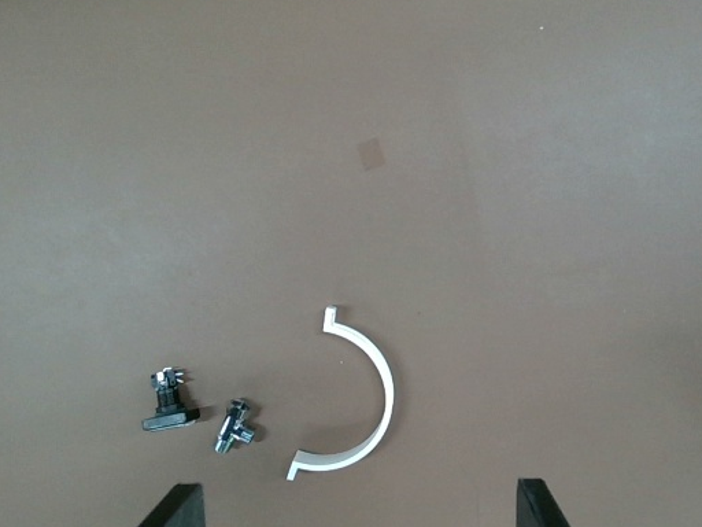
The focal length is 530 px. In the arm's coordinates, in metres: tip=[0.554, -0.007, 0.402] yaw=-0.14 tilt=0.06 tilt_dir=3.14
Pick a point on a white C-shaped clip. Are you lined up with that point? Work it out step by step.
White C-shaped clip: at (307, 461)
Where the gripper would land: (409, 313)
Error right in the picture ~ -0.113 m
Error up in the picture ~ -0.157 m
Picture right, in the arm's axes = (cos(yaw), sin(yaw)) = (cos(-0.14), sin(-0.14)) = (0.990, -0.140)
Picture up, in the arm's axes = (-sin(yaw), cos(yaw)) = (0.140, 0.990)
Move = error right * picture right + error up * picture up = -0.113 * (0.990, -0.140) + (-0.157) * (0.140, 0.990) = (-0.134, -0.140) m
New position = tip + move = (0.554, -0.007) + (-0.134, -0.140) = (0.420, -0.147) m
Distance to move = sqrt((-0.134)**2 + (-0.140)**2) = 0.194 m
Lined up (within 0.02 m)? 0.194 >= 0.02, so no
